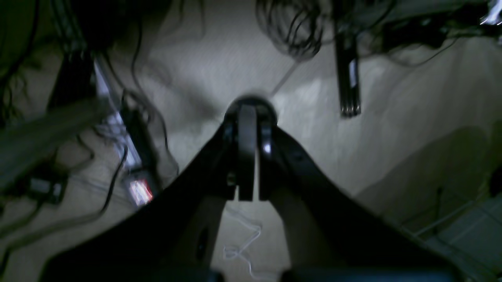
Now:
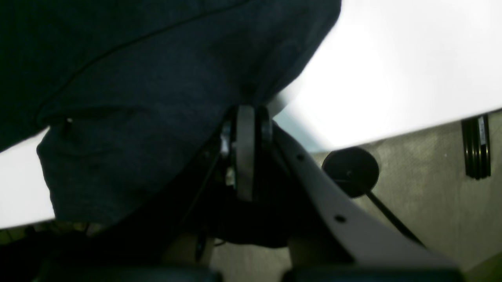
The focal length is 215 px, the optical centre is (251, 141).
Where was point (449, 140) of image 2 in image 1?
[328, 84]
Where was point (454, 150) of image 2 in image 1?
[333, 95]
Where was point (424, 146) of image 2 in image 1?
[311, 92]
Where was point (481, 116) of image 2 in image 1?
[352, 60]
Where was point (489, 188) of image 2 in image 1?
[359, 125]
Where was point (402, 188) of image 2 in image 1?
[296, 132]
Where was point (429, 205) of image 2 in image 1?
[316, 145]
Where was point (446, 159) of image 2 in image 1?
[327, 104]
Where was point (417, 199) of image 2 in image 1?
[307, 141]
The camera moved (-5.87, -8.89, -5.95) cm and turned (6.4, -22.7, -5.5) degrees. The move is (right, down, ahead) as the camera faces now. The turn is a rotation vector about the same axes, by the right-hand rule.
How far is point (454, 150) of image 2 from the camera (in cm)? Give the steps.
In image 1: (333, 95)
Lens distortion: small
With the camera's turn undone = (333, 95) rotated by (-6.4, 22.7, 5.5) degrees = (457, 125)
Disparity in y = 125 - 150 = -25 px
Pixels from centre = 125 - 141 = -16 px
Depth = (focal length · move down - pixels from centre · move ahead) / disparity = (215 · (-8.89) - (-16) · (-5.95)) / (-25) = (-1911.35 - 95.2) / (-25) = -2006.55 / (-25) = 80.3 cm
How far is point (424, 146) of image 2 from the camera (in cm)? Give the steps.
In image 1: (311, 92)
Lens distortion: small
With the camera's turn undone = (311, 92) rotated by (-6.4, 22.7, 5.5) degrees = (423, 121)
Disparity in y = 121 - 146 = -25 px
Pixels from centre = 121 - 141 = -20 px
Depth = (focal length · move down - pixels from centre · move ahead) / disparity = (215 · (-8.89) - (-20) · (-5.95)) / (-25) = (-1911.35 - 119) / (-25) = -2030.35 / (-25) = 81.2 cm
